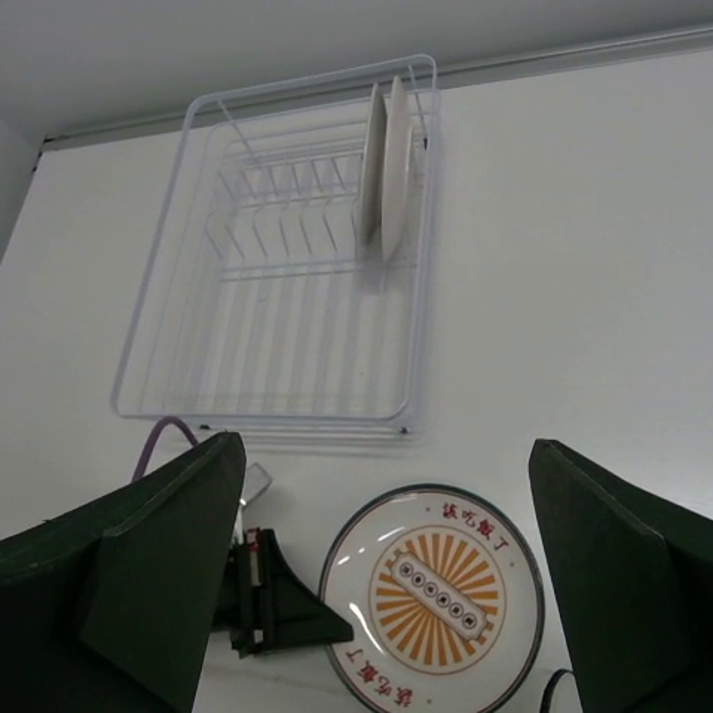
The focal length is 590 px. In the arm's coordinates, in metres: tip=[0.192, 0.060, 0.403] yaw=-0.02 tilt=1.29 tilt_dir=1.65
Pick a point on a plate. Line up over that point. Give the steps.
Plate: at (373, 155)
Going straight down, the gripper lands at: (532, 571)
Error right in the picture ≈ -0.090 m
Error up in the picture ≈ 0.342 m
Picture right, in the arm's axes = (cos(yaw), sin(yaw)) = (cos(-0.02), sin(-0.02)) = (1.000, -0.020)
Picture up, in the arm's axes = (-sin(yaw), cos(yaw)) = (0.020, 1.000)
Move = error right × picture right + error up × picture up = -0.090 × (1.000, -0.020) + 0.342 × (0.020, 1.000) = (-0.083, 0.344) m
New position = tip + move = (0.192, 0.060) + (-0.083, 0.344) = (0.109, 0.404) m
Length of the move = √((-0.083)² + 0.344²) = 0.354 m
Lined up already (within 0.02 m)? 0.354 ≥ 0.02, so no
